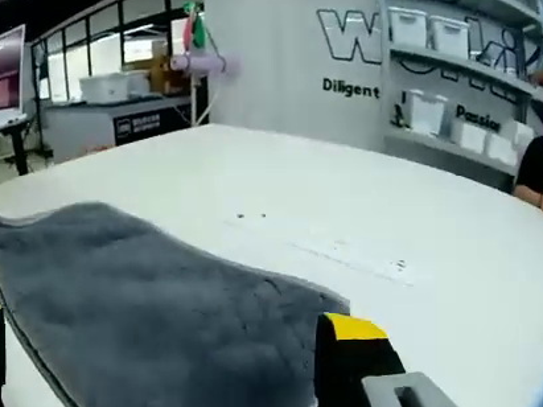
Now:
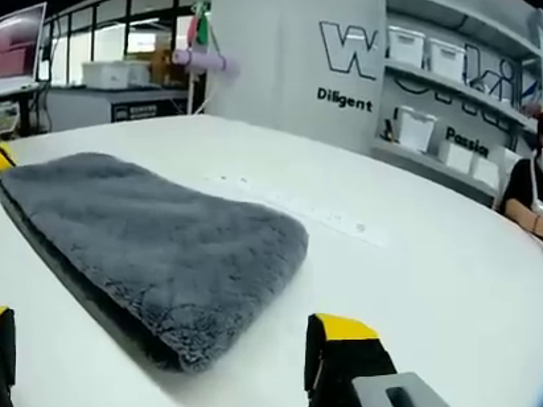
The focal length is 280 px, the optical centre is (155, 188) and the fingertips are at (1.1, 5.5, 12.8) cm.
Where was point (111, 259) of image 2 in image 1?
[107, 392]
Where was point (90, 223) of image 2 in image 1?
[83, 328]
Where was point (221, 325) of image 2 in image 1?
out of view
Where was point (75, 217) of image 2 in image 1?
[65, 317]
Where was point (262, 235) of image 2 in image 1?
[298, 333]
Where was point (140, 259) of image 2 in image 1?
[145, 389]
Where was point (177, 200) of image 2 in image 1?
[190, 277]
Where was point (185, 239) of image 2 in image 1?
[200, 347]
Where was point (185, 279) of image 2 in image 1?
out of view
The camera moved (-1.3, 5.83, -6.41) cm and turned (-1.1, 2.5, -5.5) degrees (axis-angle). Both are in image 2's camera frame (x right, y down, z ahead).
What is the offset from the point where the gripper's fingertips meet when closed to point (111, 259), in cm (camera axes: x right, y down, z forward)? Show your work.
Same point in image 1: (107, 392)
Lens distortion: too large to triangulate
Estimated depth ≈ 19.2 cm
Right of the camera ≈ -3.1 cm
Down from the camera ≈ 5.0 cm
Offset = (right, down, depth) − fingertips = (-3.1, 5.0, 19.2) − (1.1, 5.5, 12.8) = (-4.2, -0.5, 6.4) cm
Between the fingers? no
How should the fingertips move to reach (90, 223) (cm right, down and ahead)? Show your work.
Same point in image 1: (83, 328)
Lens distortion: too large to triangulate
Estimated depth ≈ 24.0 cm
Right of the camera ≈ -5.7 cm
Down from the camera ≈ 3.1 cm
Offset = (right, down, depth) − fingertips = (-5.7, 3.1, 24.0) − (1.1, 5.5, 12.8) = (-6.8, -2.4, 11.2) cm
Between the fingers? no
